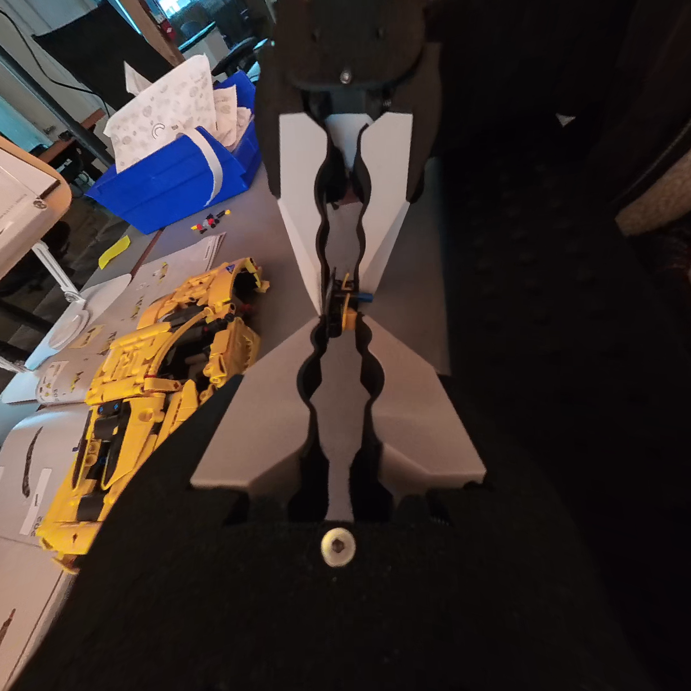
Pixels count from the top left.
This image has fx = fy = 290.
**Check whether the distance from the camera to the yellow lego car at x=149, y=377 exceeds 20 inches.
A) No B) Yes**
A)

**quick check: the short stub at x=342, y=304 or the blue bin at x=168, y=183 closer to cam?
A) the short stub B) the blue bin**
A)

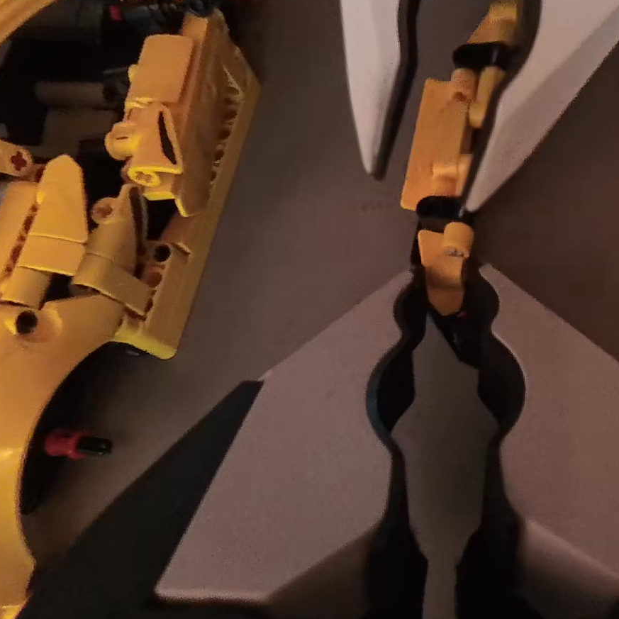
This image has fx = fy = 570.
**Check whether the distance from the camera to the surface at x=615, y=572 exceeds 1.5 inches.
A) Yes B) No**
A)

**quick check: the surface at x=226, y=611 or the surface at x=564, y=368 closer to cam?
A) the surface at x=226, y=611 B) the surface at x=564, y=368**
A)

